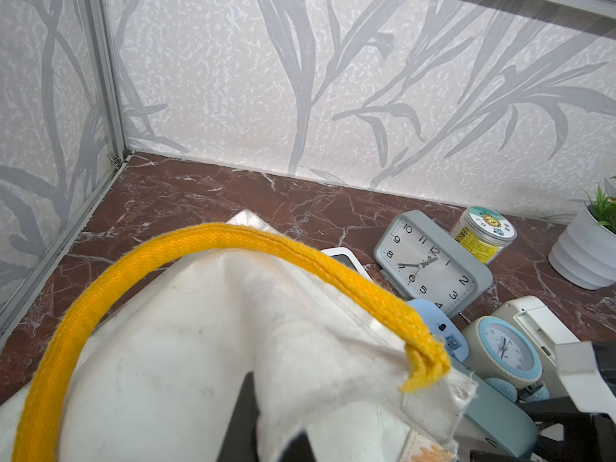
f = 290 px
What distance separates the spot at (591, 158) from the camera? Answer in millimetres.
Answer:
752 mm
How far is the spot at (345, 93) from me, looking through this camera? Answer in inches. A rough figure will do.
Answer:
23 in
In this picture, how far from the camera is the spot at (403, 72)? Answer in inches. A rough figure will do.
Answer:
23 in
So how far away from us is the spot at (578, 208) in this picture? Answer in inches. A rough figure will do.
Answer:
33 in
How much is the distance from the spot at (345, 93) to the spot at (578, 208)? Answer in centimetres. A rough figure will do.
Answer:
70 cm
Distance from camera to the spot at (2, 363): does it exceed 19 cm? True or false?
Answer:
true
